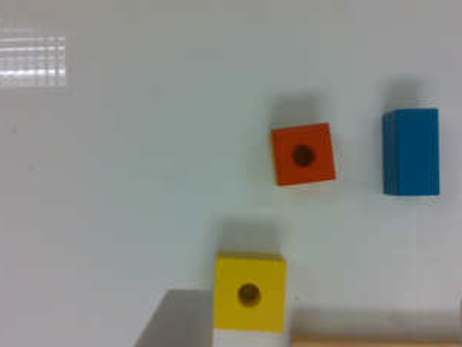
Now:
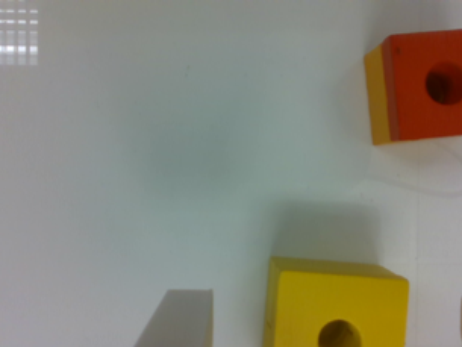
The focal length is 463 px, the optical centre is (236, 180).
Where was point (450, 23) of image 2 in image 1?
[317, 113]
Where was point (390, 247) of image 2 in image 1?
[286, 243]
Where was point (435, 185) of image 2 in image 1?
[311, 207]
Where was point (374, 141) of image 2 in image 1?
[274, 183]
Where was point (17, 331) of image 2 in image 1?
[75, 295]
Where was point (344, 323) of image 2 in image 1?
[253, 285]
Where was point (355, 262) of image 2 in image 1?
[266, 253]
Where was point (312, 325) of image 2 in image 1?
[234, 286]
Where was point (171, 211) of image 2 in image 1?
[159, 225]
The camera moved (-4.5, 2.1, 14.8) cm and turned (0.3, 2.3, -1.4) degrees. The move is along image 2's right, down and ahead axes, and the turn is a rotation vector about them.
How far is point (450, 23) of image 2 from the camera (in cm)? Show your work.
Match in image 1: (317, 113)
Lens distortion: small
Corrected for the turn = (317, 113) rotated by (-0.3, -2.3, 1.4) degrees = (299, 118)
Disparity in x = 299 - 450 = -151 px
Pixels from centre = 299 - 236 = 63 px
Depth = (focal length * move right - pixels from centre * move ahead) / disparity = (463 * (-4.5) - 63 * 14.8) / (-151) = (-2083.5 - 932.4) / (-151) = -3015.9 / (-151) = 20.0 cm
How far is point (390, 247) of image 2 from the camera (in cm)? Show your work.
Match in image 1: (286, 243)
Lens distortion: small
Corrected for the turn = (286, 243) rotated by (-0.3, -2.3, 1.4) degrees = (266, 246)
Disparity in x = 266 - 390 = -124 px
Pixels from centre = 266 - 236 = 30 px
Depth = (focal length * move right - pixels from centre * move ahead) / disparity = (463 * (-4.5) - 30 * 14.8) / (-124) = (-2083.5 - 444) / (-124) = -2527.5 / (-124) = 20.4 cm
